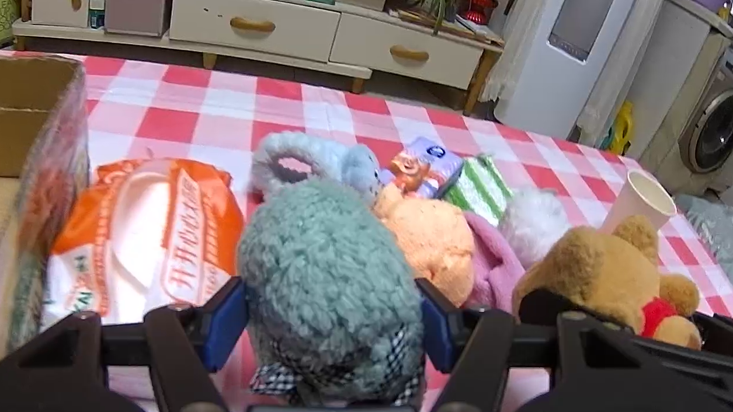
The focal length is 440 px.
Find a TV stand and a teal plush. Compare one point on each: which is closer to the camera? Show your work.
TV stand: at (351, 38), depth ≈ 133.5 cm
Teal plush: at (332, 293), depth ≈ 11.0 cm
Comparison: 11.0 < 133.5
Answer: teal plush
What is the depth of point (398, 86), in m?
1.534
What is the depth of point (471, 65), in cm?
144.2
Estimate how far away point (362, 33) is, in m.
1.329
